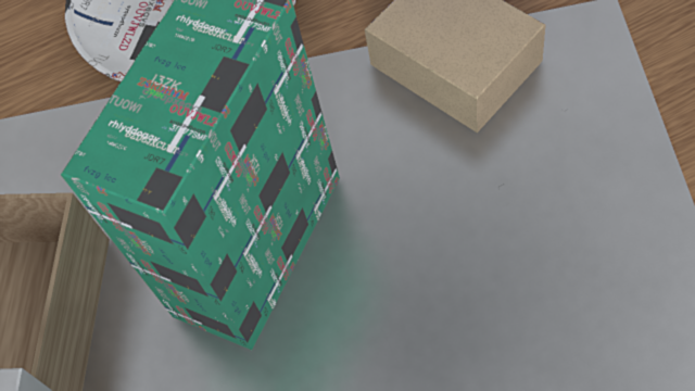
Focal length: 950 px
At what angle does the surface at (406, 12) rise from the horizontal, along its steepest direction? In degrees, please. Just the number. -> 0
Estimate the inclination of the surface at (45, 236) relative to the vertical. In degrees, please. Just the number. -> 1
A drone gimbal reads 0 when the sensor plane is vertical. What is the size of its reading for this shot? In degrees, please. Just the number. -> 61
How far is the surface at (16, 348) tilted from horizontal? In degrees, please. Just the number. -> 0
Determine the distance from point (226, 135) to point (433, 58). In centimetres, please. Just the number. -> 18
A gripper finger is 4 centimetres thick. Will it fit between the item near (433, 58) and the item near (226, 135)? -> Yes.
